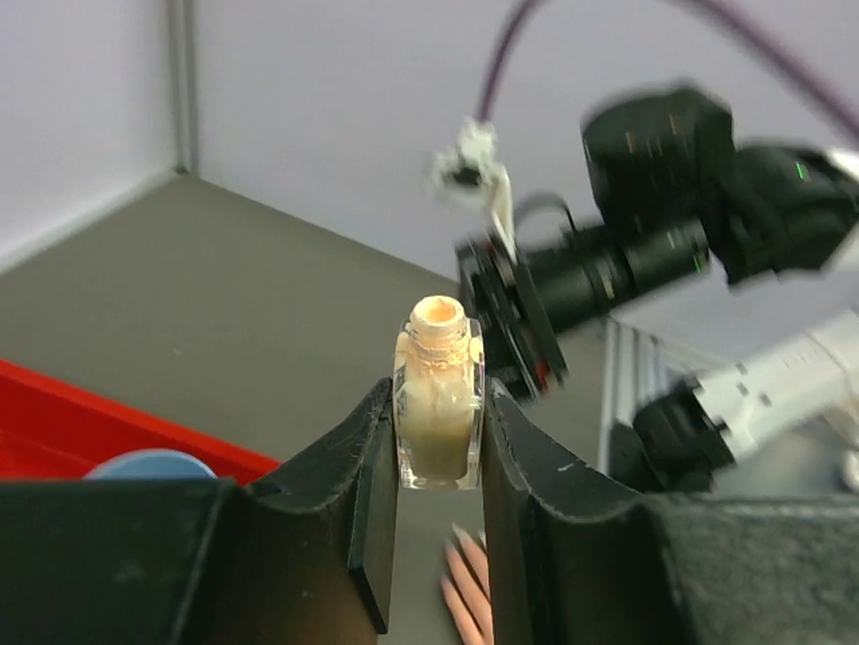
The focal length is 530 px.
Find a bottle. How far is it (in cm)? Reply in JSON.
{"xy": [439, 341], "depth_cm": 11.3}
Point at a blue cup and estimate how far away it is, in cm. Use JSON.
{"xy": [141, 464], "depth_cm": 33.5}
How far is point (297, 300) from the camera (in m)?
0.669
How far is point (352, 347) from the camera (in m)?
0.633
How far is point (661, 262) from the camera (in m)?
0.306
